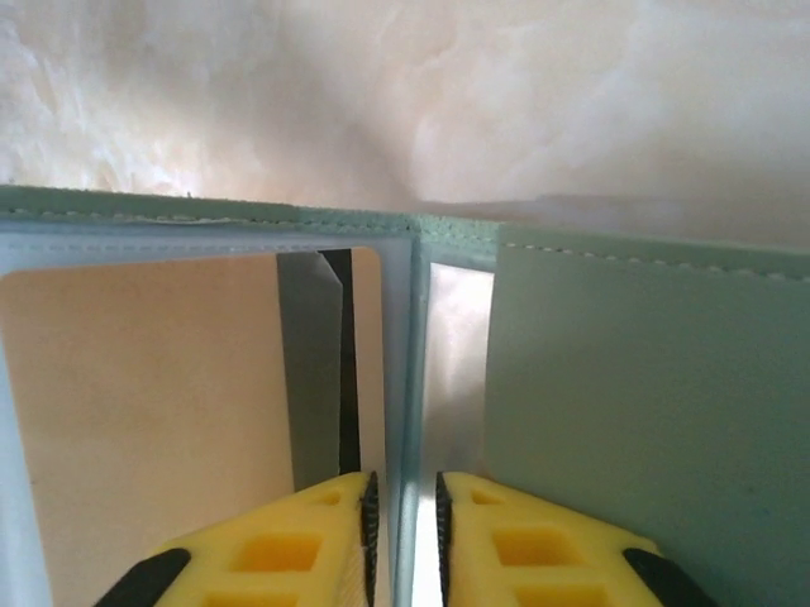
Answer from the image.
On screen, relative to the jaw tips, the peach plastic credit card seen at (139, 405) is higher.
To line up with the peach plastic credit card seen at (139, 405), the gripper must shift left.
